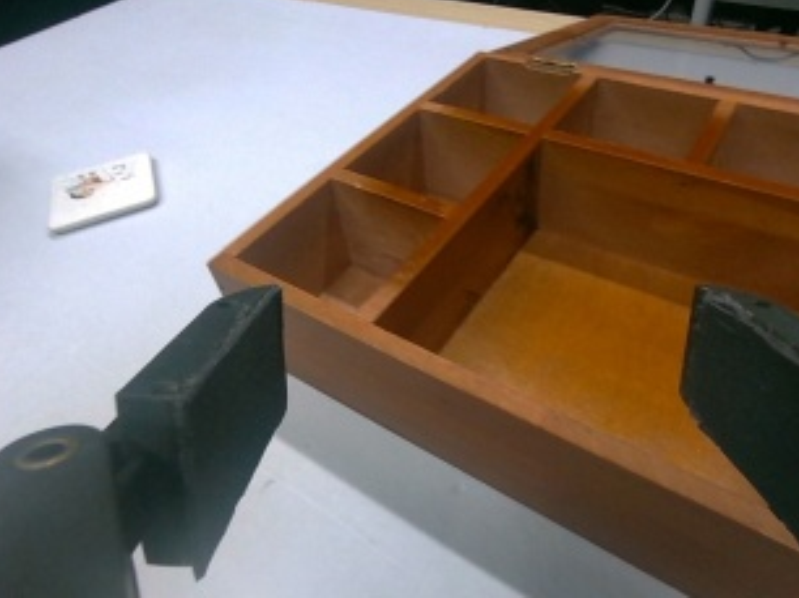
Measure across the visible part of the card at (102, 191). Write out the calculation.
True size ≈ 6.0 cm
Edge pixels: (50, 208), (155, 176)
Size in pixels = √((155 - 50)² + (208 - 176)²) = 110 px
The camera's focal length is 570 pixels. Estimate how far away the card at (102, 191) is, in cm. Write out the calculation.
Distance from the camera = focal length · true size / size in pixels = 570 · 6.0 / 110 = 31.1 cm
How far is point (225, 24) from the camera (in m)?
0.520
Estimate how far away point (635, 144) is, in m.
0.285
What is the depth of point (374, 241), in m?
0.242
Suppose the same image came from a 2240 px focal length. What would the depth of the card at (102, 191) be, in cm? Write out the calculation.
Distance from the camera = focal length · true size / size in pixels = 2240 · 6.0 / 110 = 122.2 cm
